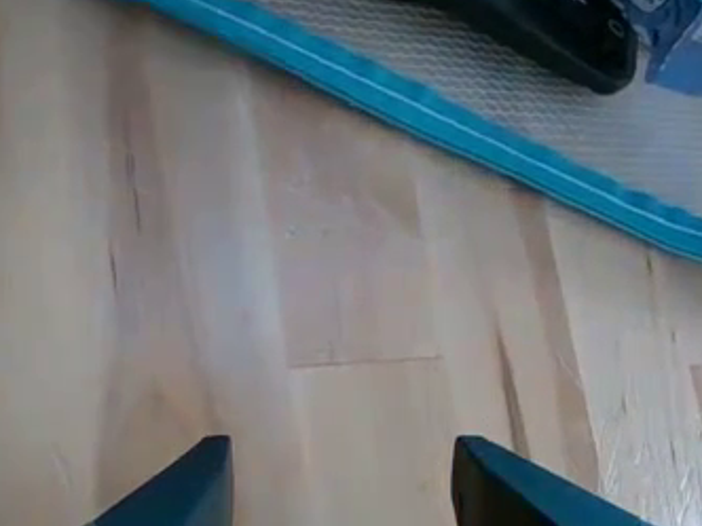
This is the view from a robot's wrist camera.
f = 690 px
To point right at the black calculator @ (542, 9), the image-frame shift for the gripper is up.
In the gripper's forward direction, the gap from the tips to the black calculator @ (542, 9) measures 116 mm.
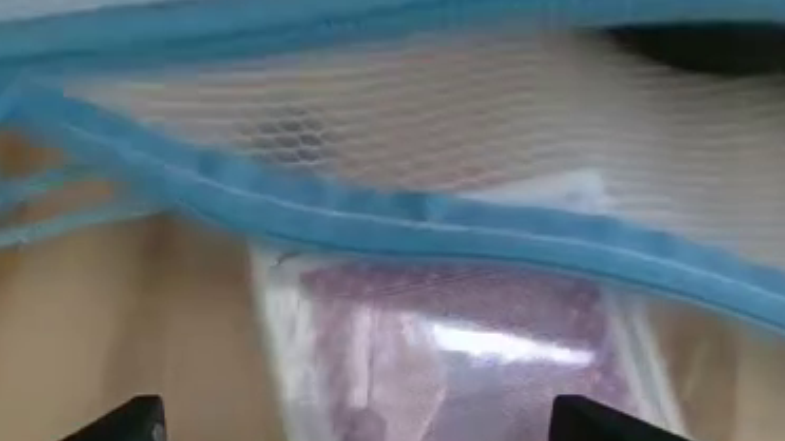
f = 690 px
To point right at the pouch @ (334, 87), the image-frame shift for the gripper is up.
In the gripper's forward direction, the gap from the tips to the pouch @ (334, 87) measures 51 mm.
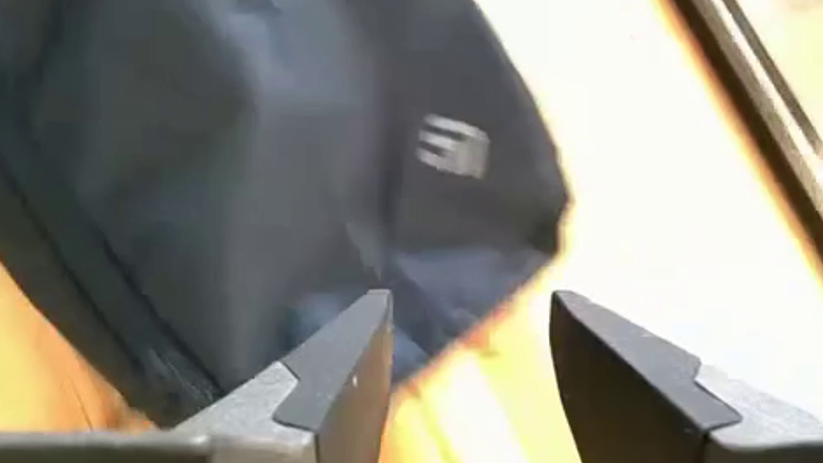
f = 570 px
In the gripper's forward direction, the gap from the tips to the white logo @ (451, 149) measures 154 mm.
